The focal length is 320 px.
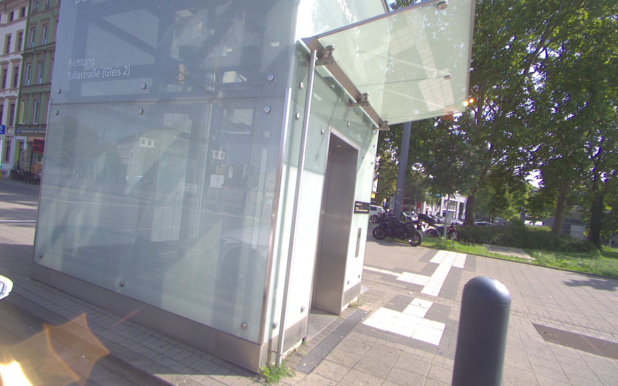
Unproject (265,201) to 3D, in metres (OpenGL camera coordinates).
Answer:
(-0.36, 0.00, -2.51)

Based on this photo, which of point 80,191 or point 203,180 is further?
point 80,191

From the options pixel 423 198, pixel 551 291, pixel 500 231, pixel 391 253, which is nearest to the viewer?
pixel 551 291

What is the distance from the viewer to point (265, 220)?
2.50m

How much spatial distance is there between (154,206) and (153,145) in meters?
0.58

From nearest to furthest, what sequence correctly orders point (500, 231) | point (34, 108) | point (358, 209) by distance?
point (358, 209) < point (500, 231) < point (34, 108)

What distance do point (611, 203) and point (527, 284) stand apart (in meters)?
29.5

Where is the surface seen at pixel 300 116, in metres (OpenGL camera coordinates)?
(-0.08, 0.67, -2.60)

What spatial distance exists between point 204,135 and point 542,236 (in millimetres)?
25363

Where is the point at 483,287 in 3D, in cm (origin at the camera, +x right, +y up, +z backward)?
(383, -181, -700)

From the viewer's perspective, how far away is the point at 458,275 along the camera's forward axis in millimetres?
7873

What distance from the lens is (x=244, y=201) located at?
8.50 ft

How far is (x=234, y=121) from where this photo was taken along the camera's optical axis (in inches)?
104

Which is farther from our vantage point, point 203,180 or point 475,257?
point 475,257

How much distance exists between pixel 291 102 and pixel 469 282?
6.60m

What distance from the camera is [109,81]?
133 inches

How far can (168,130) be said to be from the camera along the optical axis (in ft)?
9.71

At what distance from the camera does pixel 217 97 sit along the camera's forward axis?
2.75m

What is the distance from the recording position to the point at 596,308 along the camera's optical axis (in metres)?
6.33

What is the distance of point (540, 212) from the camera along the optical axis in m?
30.8

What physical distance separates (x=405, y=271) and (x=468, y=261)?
3.41 meters

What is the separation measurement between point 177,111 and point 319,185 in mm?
1496

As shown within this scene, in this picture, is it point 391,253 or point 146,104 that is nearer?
point 146,104
